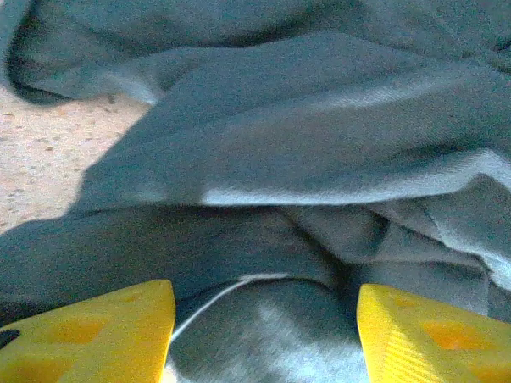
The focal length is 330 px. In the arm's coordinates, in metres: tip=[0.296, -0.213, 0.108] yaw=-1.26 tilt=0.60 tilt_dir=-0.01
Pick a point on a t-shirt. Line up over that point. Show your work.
T-shirt: at (312, 129)
Spot straight below the gripper: (256, 288)
Error right in the picture ≈ 0.017 m
Error up in the picture ≈ 0.051 m
Picture right, in the arm's axes = (cos(yaw), sin(yaw)) = (cos(-1.26), sin(-1.26)) = (0.306, -0.952)
Picture up, in the arm's axes = (-sin(yaw), cos(yaw)) = (0.952, 0.306)
Move = error right * picture right + error up * picture up = 0.017 * (0.306, -0.952) + 0.051 * (0.952, 0.306) = (0.054, -0.001) m
Target = tip + move = (0.296, -0.213) + (0.054, -0.001) = (0.350, -0.214) m
Length of the move = sqrt(0.054^2 + (-0.001)^2) = 0.054 m
Lined up already (within 0.02 m)? 0.054 >= 0.02, so no
